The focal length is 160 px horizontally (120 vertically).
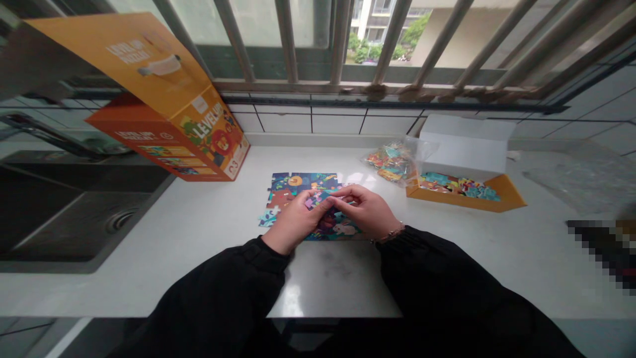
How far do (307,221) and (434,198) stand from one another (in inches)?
12.87

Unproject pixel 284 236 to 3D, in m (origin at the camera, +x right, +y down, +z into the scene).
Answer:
(-0.060, 0.118, 0.250)

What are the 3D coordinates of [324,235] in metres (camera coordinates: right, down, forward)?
(0.004, 0.156, 0.336)

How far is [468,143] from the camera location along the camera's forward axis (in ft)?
1.387

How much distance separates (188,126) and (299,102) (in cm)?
25.9

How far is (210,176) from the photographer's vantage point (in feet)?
1.314

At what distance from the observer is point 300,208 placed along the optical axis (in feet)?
0.944

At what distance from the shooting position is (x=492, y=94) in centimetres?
38.6

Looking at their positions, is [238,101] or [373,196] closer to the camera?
[373,196]

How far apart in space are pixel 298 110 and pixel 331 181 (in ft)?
0.892

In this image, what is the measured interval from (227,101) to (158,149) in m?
0.222

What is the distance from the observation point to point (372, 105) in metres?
0.414

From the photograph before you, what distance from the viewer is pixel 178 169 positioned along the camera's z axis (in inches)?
14.52

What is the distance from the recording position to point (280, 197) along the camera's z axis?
39.9cm

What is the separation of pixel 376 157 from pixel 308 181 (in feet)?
0.741

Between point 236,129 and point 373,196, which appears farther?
point 236,129

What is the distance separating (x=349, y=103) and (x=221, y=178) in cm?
42.2

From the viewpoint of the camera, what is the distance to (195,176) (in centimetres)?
40.0

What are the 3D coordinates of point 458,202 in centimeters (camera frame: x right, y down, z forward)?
(32.9, 7.4, 38.8)

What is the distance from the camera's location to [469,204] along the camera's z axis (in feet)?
1.267
